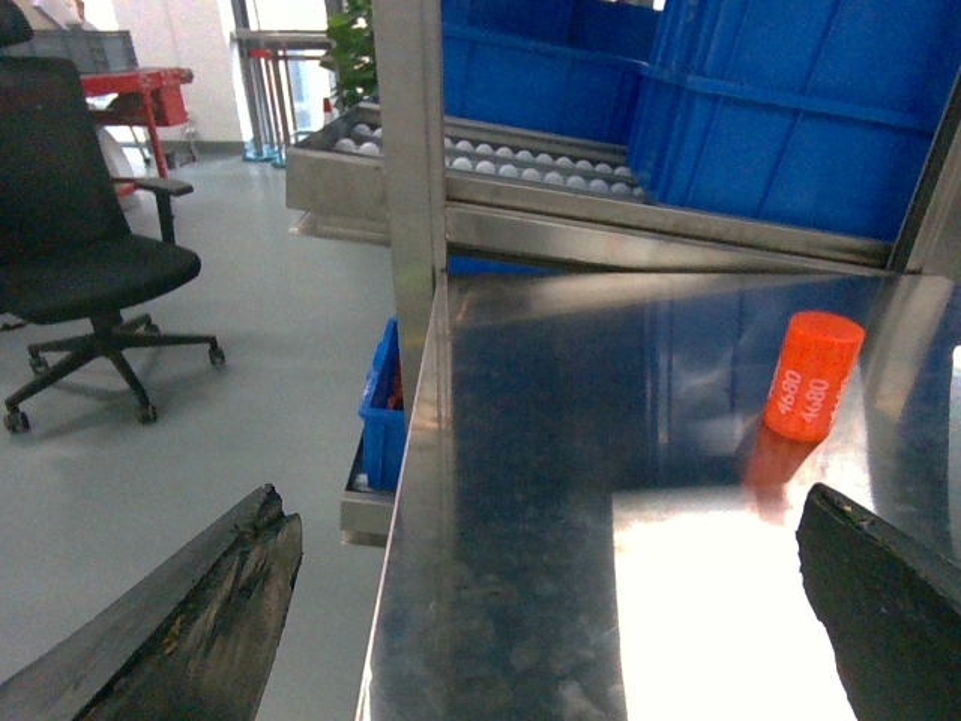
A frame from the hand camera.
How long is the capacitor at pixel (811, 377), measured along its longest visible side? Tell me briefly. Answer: From one end to the other, the capacitor at pixel (811, 377) is roughly 9.3 centimeters.
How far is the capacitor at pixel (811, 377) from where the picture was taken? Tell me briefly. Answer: In this image, the depth of the capacitor at pixel (811, 377) is roughly 40.8 centimeters.
